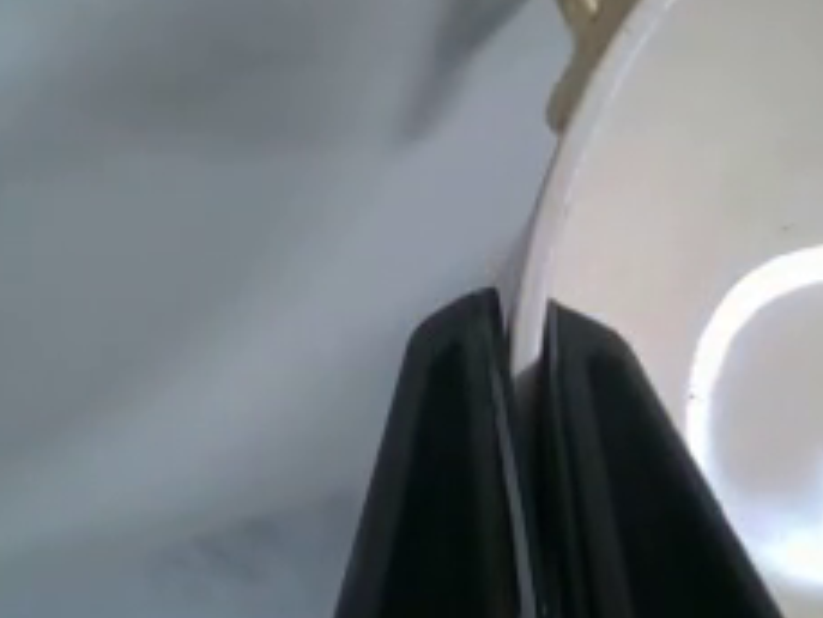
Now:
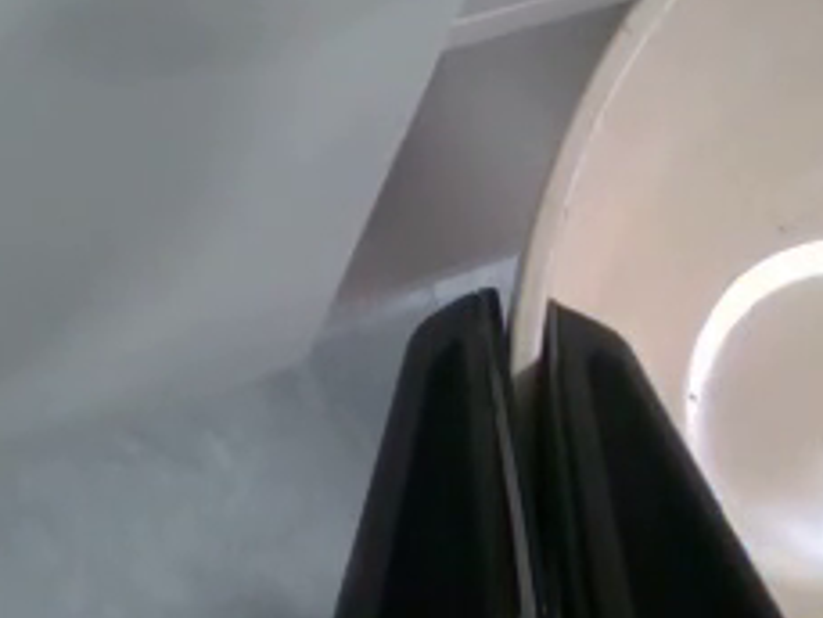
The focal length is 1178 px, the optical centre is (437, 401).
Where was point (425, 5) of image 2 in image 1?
[519, 185]
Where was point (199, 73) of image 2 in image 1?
[324, 234]
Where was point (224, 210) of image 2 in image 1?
[322, 347]
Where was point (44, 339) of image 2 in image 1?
[145, 452]
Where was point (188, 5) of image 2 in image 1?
[326, 181]
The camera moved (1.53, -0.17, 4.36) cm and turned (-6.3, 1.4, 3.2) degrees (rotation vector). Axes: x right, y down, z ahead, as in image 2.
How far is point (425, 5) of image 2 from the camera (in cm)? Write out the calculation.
Match in image 1: (519, 185)
Lens distortion: small
With the camera's turn undone = (519, 185) rotated by (6.3, -1.4, -3.2) degrees = (476, 45)
Parallax in x = 476 − 425 = 51 px
Pixels from centre = 476 − 437 = 39 px
Depth = (focal length × move right − pixels from centre × move ahead) / parallax = (1178 × 1.53 − 39 × 4.36) / 51 = (1802.34 − 170.04) / 51 = 1632.3 / 51 = 32.0 cm
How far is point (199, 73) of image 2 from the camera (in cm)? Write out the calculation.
Match in image 1: (324, 234)
Lens distortion: small
With the camera's turn undone = (324, 234) rotated by (6.3, -1.4, -3.2) degrees = (279, 106)
Parallax in x = 279 − 199 = 80 px
Pixels from centre = 279 − 437 = -158 px
Depth = (focal length × move right − pixels from centre × move ahead) / parallax = (1178 × 1.53 − (-158) × 4.36) / 80 = (1802.34 − (-688.88)) / 80 = 2491.22 / 80 = 31.1 cm
